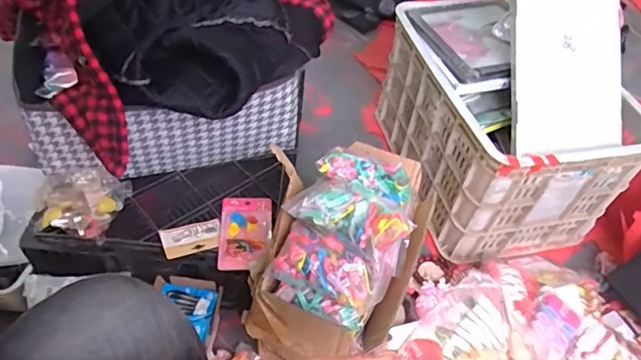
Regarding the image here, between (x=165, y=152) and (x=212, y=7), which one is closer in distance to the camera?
(x=212, y=7)

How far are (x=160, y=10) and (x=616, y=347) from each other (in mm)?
873

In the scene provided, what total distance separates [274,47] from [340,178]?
0.684 feet

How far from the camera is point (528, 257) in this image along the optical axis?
102.9 centimetres

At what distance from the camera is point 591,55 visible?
0.89 metres

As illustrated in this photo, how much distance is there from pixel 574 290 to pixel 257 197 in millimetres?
599

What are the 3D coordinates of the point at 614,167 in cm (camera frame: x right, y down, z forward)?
(51.5, -2.3, 85.7)

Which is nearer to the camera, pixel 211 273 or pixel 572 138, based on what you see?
pixel 211 273

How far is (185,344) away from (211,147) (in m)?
0.46

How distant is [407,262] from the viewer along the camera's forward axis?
0.69 m

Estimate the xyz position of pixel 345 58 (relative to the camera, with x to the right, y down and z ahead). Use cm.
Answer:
(7.7, -37.4, 150.8)

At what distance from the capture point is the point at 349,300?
0.61 meters

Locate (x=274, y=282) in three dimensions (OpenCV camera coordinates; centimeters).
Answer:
(-6.1, 13.7, 65.4)

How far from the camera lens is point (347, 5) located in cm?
152.3

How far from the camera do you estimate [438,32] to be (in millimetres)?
1018

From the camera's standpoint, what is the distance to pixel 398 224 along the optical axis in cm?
64.3

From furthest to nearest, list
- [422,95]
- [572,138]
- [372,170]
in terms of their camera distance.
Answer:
[422,95]
[572,138]
[372,170]

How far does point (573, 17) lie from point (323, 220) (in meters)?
0.63

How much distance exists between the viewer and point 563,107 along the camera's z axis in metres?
0.88

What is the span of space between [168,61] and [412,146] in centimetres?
60.7

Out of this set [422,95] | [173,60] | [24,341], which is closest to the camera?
[24,341]

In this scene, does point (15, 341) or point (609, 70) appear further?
point (609, 70)

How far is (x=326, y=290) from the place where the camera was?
61.8 centimetres
